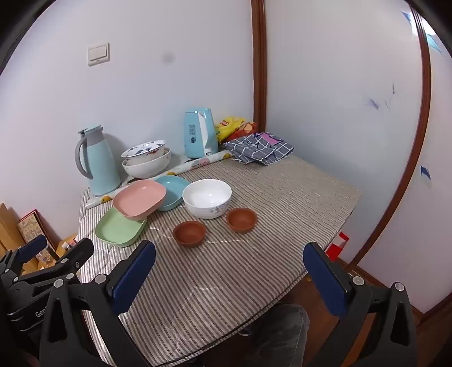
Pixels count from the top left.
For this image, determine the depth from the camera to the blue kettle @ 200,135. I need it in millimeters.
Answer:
That's 653 millimeters.
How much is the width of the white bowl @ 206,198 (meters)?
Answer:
Maybe 0.117 meters.
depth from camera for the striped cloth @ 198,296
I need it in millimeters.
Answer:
The striped cloth @ 198,296 sits about 269 millimeters away.
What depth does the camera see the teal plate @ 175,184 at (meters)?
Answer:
Around 0.541 meters.
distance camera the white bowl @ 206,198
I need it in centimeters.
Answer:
Maybe 46.6 centimeters.
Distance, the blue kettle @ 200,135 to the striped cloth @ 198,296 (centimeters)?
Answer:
Straight line: 56.4 centimeters.
